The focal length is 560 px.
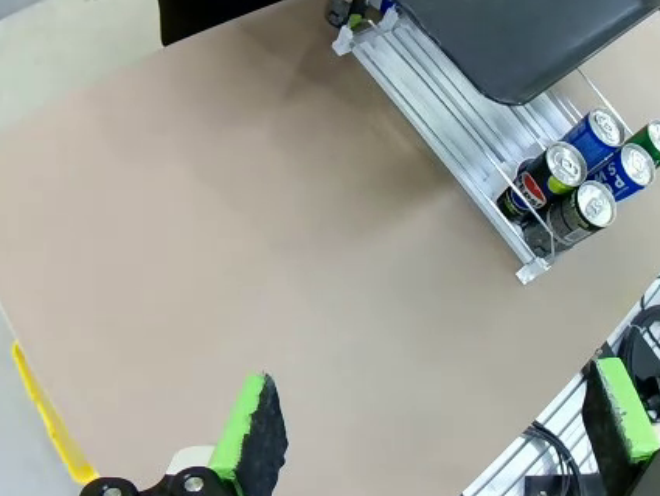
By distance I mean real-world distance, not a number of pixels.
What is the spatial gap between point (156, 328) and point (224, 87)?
284 mm

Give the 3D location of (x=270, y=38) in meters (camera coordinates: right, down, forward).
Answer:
(-0.077, -0.258, 0.665)

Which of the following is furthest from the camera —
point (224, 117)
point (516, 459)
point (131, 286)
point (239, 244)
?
point (516, 459)

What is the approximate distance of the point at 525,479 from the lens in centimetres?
69.6

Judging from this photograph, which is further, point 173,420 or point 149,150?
point 149,150

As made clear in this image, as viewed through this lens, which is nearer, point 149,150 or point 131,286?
point 131,286

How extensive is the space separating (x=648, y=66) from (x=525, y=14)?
486 millimetres

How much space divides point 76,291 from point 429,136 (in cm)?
43.4

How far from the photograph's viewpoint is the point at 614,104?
2.550 feet

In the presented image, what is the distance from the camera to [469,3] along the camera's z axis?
1.650ft

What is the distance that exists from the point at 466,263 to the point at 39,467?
1.156m

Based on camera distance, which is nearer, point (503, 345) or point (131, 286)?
point (131, 286)

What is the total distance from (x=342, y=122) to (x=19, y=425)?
1.127 meters

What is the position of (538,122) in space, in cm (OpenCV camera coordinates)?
(28.0, -17.0, 71.3)

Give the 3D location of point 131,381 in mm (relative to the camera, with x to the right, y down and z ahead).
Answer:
(-190, 127, 504)

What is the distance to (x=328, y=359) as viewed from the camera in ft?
1.814

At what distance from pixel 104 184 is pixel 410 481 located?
0.434 m

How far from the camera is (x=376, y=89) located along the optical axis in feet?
2.214

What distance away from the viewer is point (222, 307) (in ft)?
1.797

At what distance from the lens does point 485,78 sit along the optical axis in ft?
1.541

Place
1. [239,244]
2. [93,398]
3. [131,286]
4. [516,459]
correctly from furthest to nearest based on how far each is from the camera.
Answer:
[516,459] > [239,244] > [131,286] > [93,398]

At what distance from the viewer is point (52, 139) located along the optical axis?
561 millimetres

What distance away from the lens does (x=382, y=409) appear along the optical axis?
21.56 inches
